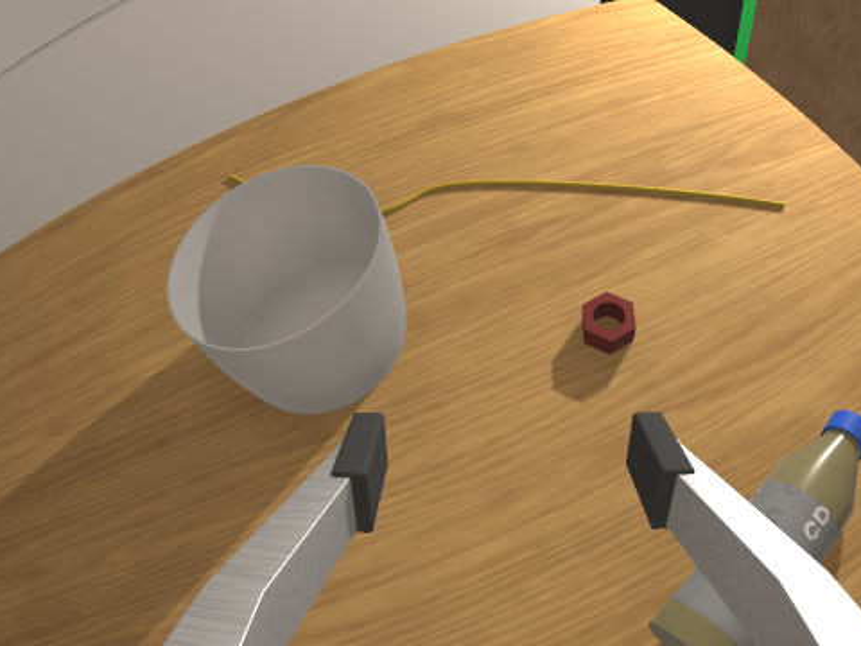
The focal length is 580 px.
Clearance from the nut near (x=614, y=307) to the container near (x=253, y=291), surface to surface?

11.3 centimetres

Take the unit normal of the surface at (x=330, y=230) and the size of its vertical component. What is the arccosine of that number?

85 deg

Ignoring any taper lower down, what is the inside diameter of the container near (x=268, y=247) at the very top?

13.2 centimetres

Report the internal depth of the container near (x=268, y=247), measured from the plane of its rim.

9.0 centimetres

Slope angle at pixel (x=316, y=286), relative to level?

0 deg

